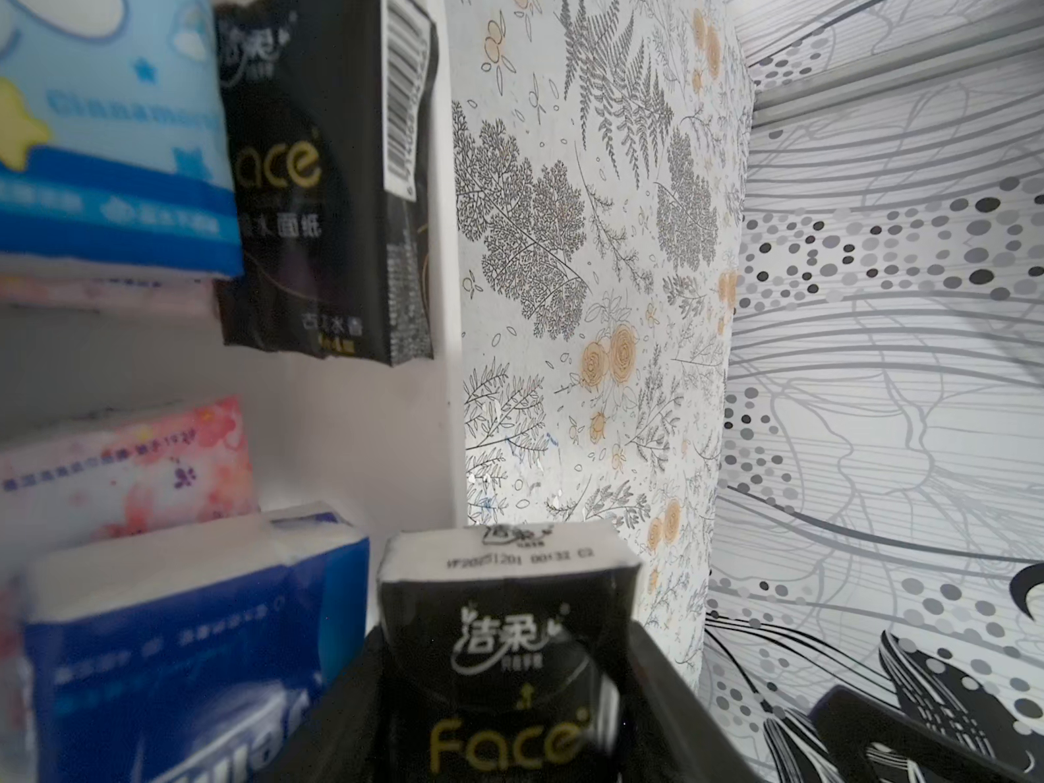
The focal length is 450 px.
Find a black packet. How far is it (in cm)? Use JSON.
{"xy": [505, 603], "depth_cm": 6.8}
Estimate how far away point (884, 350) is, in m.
0.53
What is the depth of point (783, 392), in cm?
58.1
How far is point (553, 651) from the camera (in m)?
0.07
